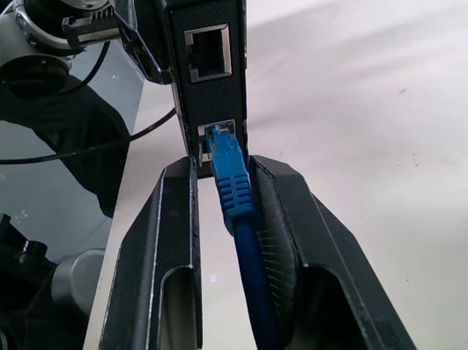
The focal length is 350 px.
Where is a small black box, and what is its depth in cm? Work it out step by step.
Location: (204, 55)
Edge pixels: (173, 72), (244, 59)
Apparent size = sqrt((244 - 173)**2 + (72 - 59)**2) = 72 px
True size ~ 2.1 cm
Distance from the camera = focal length * true size / apparent size = 350 * 2.1 / 72 = 10.2 cm
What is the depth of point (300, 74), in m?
0.304
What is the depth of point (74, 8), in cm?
25.2
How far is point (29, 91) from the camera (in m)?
0.309
